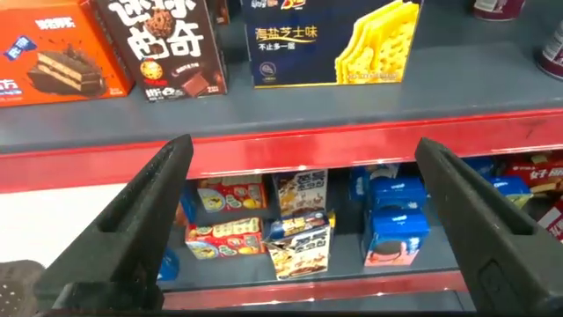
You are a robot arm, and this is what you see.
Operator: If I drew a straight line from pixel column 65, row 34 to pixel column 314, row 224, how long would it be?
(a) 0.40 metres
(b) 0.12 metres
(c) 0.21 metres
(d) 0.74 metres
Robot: (a)
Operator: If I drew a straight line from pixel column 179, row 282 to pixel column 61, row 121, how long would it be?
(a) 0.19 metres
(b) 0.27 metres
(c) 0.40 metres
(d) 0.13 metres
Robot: (c)
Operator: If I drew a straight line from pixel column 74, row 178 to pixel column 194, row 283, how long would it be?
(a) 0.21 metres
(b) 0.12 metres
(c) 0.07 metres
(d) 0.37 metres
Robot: (d)
